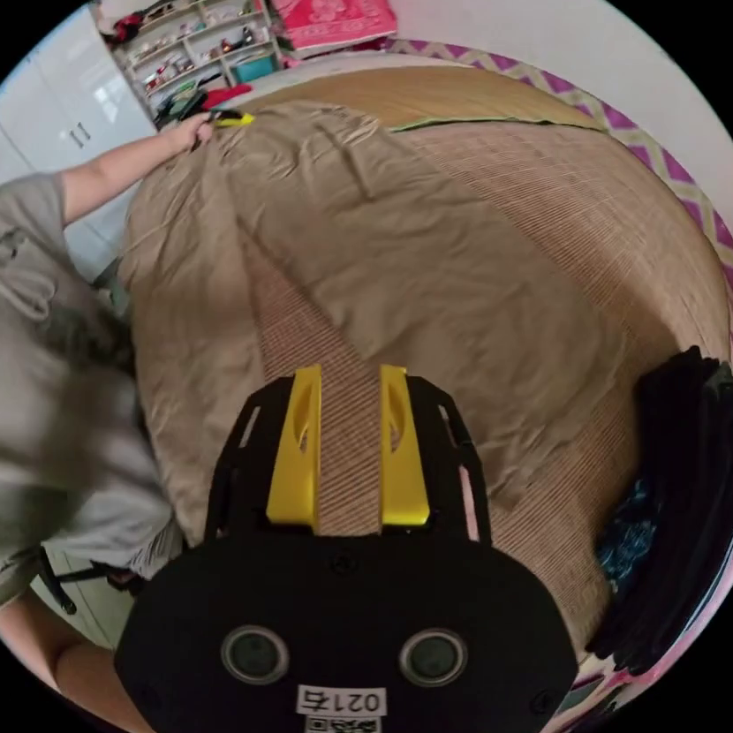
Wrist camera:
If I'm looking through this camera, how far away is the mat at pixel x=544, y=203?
17.2 inches
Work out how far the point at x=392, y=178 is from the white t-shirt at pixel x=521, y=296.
Not in the image
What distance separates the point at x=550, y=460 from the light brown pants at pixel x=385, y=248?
16.5 inches
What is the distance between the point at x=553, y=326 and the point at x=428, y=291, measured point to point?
8.5 inches
